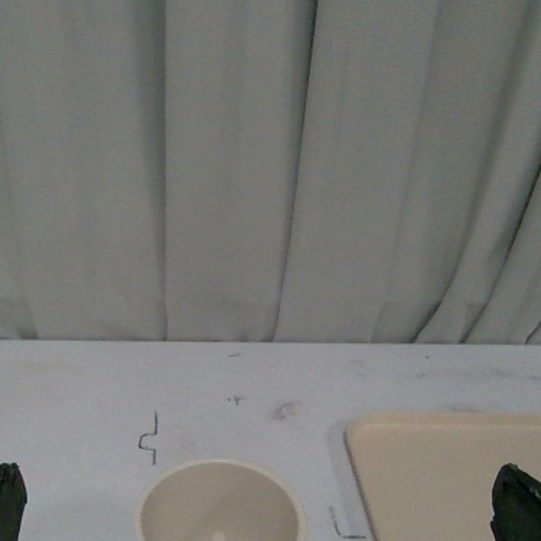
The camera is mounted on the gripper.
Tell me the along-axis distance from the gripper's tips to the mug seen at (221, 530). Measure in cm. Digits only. 19.3
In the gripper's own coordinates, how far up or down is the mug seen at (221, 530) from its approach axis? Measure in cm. 22.7 down
